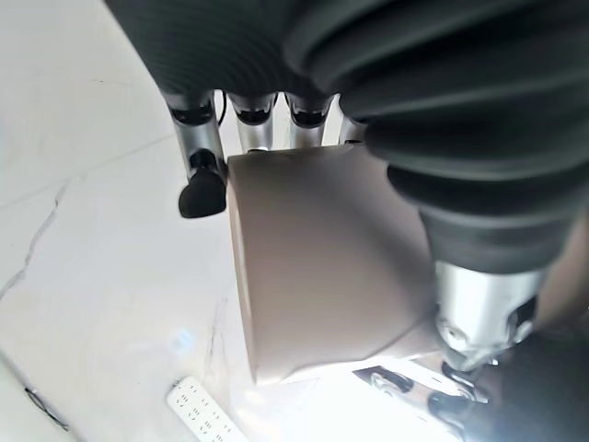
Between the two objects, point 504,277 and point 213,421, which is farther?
point 213,421

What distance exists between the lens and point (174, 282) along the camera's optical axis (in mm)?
716

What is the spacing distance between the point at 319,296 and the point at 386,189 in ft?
0.140

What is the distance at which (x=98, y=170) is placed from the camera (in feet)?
2.380

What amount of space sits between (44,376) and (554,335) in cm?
76.1

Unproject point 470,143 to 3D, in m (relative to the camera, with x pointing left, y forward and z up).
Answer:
(-0.031, 0.052, 0.017)

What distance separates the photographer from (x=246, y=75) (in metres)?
0.076

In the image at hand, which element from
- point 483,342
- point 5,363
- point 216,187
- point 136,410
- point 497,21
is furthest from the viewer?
point 136,410

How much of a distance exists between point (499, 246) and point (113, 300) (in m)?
0.753

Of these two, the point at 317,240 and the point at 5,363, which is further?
the point at 5,363

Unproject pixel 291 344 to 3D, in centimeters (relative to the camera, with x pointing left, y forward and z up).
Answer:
(0.3, 9.7, -3.6)

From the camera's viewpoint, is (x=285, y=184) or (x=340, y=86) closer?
(x=340, y=86)

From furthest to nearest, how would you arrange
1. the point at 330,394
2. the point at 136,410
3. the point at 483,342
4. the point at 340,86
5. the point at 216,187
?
the point at 330,394 > the point at 136,410 > the point at 216,187 > the point at 483,342 > the point at 340,86

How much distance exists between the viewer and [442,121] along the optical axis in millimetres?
56

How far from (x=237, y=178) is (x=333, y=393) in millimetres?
840

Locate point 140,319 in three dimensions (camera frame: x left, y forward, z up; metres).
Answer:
(0.361, 0.653, -0.186)

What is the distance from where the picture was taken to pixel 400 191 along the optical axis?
2.93 inches

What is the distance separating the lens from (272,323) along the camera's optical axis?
0.312ft

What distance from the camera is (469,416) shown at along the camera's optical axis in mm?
112

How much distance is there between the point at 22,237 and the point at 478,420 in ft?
2.703

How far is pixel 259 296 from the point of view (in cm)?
9.4

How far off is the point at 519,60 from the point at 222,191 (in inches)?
3.68

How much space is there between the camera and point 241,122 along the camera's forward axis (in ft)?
0.453
